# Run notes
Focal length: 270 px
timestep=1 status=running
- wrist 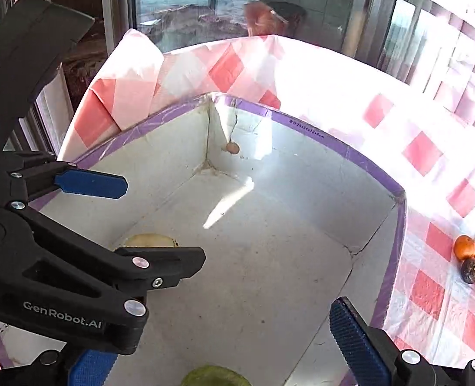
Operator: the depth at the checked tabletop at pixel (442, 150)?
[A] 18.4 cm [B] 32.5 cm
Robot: B
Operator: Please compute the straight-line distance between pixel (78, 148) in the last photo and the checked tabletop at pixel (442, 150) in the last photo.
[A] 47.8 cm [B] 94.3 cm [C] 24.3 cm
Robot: A
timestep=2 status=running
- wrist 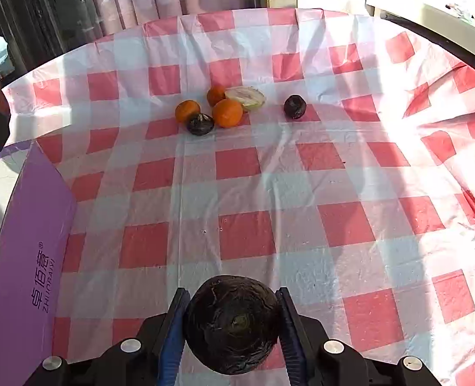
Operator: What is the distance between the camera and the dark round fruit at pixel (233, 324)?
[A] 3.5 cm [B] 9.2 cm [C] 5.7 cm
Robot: B
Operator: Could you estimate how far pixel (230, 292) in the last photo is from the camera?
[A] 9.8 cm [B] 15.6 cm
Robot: A
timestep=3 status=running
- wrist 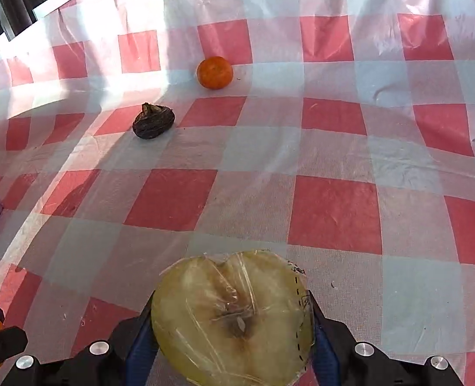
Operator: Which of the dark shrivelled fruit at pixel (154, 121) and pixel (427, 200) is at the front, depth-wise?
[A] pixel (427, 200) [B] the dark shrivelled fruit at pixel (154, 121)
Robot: A
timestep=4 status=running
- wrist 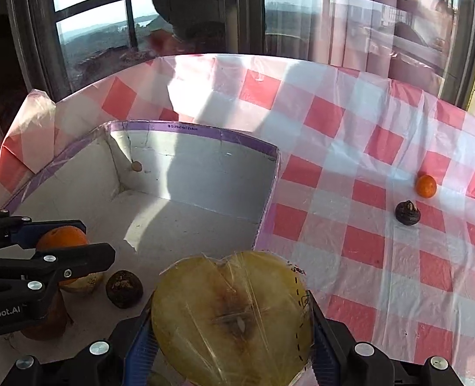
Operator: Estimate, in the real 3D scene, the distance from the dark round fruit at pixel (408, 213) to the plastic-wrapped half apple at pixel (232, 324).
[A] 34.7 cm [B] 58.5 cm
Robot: A
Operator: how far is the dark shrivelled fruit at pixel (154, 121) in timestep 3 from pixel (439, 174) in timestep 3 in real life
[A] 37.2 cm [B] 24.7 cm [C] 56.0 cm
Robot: B
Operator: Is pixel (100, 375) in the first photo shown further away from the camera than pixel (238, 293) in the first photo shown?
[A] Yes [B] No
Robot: B
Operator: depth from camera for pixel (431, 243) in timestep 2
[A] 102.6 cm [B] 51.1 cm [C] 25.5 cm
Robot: C
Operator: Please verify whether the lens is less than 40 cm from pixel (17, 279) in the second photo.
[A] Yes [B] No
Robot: A
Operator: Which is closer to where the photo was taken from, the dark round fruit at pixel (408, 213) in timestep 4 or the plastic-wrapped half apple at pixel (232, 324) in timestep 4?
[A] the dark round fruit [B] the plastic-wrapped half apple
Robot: B
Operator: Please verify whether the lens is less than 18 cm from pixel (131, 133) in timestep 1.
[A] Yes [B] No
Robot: B
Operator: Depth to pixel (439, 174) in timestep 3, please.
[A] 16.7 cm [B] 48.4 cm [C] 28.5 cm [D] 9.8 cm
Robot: A
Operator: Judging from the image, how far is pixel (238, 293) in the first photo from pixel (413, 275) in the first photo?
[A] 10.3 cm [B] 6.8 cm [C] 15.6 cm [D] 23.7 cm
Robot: D
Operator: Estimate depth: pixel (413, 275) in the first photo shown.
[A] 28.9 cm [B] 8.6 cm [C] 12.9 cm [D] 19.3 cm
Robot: A
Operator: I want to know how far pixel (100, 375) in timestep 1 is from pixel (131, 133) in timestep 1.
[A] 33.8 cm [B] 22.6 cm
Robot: B
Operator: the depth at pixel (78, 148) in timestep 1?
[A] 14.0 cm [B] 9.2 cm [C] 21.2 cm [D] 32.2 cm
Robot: C
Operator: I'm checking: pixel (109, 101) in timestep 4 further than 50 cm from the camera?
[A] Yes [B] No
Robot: B
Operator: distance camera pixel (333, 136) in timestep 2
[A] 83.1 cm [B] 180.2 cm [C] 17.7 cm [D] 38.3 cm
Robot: D
